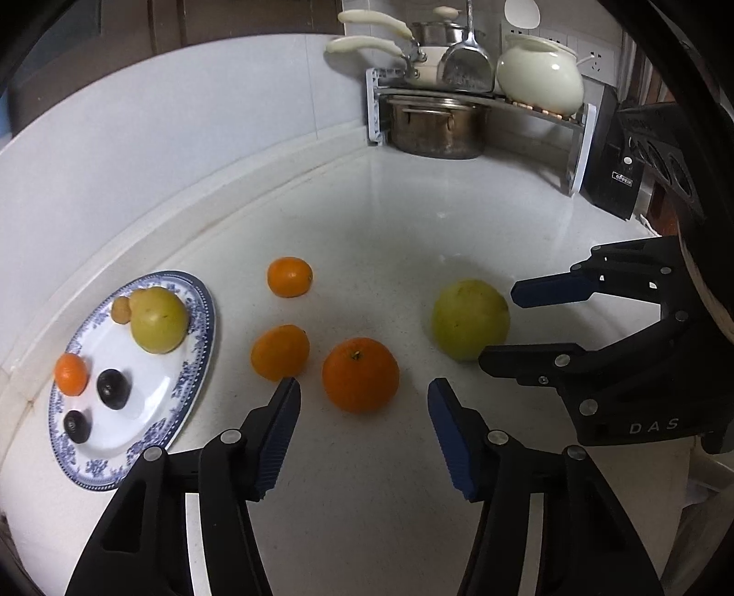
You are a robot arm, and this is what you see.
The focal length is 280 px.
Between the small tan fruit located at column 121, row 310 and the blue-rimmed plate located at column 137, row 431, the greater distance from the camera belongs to the small tan fruit.
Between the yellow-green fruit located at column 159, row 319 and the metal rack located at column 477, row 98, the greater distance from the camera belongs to the metal rack.
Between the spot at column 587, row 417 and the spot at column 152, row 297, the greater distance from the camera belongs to the spot at column 152, row 297.
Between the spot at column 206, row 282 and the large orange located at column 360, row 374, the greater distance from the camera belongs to the spot at column 206, row 282.
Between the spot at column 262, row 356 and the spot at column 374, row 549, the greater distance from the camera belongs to the spot at column 262, row 356.
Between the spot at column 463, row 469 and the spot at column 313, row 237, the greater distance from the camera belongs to the spot at column 313, row 237.
